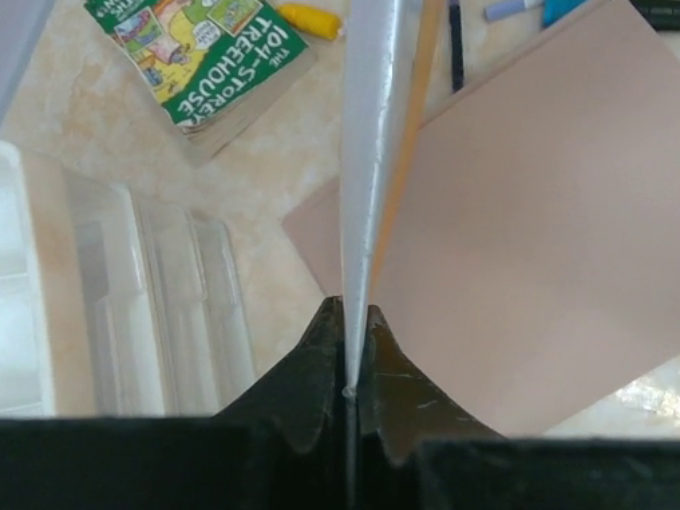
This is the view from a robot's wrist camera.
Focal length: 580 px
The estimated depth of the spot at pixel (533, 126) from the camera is 424 mm.
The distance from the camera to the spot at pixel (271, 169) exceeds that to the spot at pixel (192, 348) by 111 mm.
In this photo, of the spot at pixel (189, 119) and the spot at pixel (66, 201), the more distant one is the spot at pixel (189, 119).
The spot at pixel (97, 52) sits 577 mm from the camera.
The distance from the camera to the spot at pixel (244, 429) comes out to 34 mm.
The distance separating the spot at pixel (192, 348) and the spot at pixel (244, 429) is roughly 374 mm.
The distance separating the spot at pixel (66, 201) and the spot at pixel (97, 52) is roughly 328 mm.
